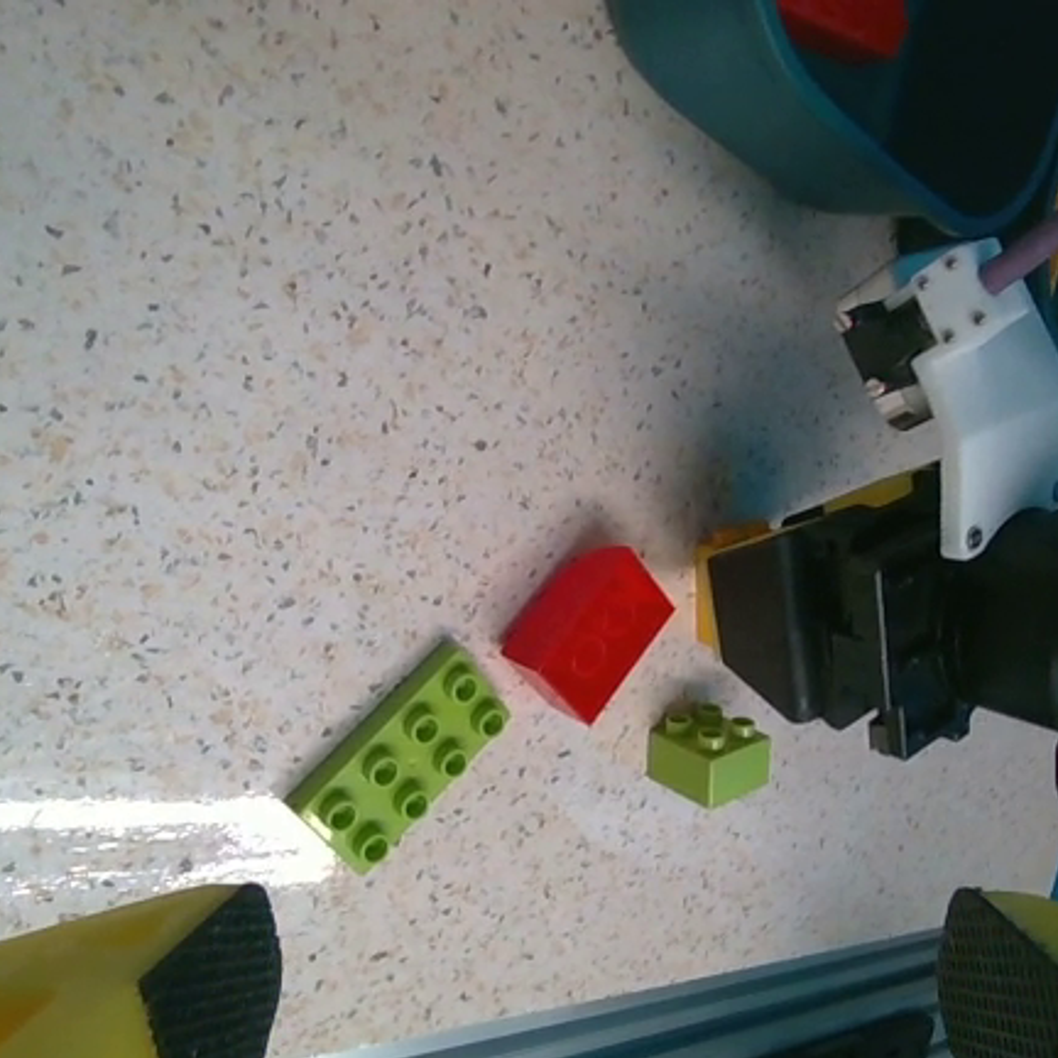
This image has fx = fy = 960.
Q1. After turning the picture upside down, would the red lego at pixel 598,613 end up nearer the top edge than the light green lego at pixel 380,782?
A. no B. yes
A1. A

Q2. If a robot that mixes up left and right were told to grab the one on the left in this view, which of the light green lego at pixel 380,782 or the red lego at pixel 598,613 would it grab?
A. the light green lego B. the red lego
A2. B

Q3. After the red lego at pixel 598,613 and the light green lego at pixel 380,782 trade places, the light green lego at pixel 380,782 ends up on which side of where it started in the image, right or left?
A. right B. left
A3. A

